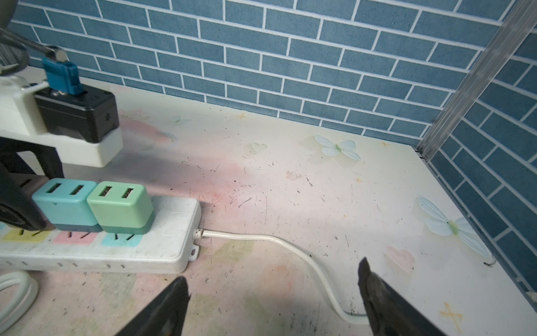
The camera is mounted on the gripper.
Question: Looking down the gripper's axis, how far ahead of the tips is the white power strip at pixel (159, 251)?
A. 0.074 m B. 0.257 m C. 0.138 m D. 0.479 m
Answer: A

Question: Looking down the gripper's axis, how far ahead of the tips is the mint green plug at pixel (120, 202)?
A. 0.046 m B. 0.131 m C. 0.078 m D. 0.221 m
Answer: C

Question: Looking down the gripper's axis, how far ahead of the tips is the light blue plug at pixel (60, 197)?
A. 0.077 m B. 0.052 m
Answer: A

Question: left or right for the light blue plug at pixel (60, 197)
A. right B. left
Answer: B

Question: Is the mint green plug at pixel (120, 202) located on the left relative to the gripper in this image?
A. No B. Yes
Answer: B

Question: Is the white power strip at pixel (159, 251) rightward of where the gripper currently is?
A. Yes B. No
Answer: B

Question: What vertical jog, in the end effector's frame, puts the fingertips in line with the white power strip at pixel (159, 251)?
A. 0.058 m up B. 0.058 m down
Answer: B

